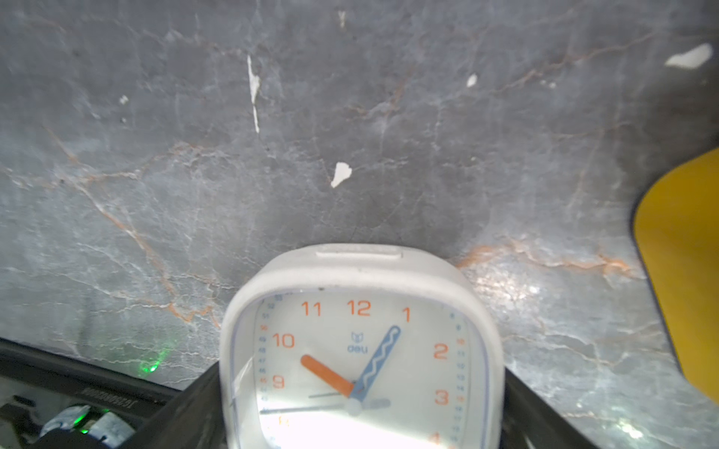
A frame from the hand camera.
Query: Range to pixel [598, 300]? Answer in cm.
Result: Approx. 10.0 centimeters
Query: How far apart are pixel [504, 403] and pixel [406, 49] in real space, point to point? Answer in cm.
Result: Approx. 11.2 centimeters
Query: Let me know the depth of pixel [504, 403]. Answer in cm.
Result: Approx. 7.7 centimeters
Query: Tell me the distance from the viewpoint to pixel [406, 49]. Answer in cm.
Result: Approx. 8.6 centimeters
